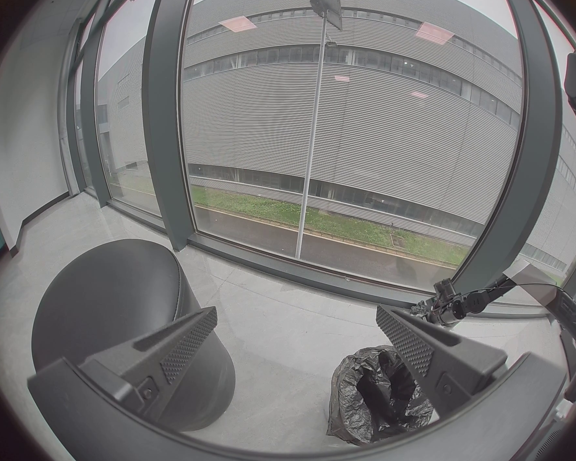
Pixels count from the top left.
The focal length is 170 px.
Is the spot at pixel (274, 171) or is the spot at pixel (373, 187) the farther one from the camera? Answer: The spot at pixel (274, 171)
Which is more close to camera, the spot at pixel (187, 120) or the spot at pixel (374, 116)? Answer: The spot at pixel (374, 116)
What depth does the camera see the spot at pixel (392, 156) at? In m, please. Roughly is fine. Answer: 0.35 metres
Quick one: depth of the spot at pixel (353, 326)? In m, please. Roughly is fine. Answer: 0.45 metres
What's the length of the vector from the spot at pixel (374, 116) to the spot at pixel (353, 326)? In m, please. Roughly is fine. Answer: 0.57 metres
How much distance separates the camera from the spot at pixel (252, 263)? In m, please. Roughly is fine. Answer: 0.61 metres
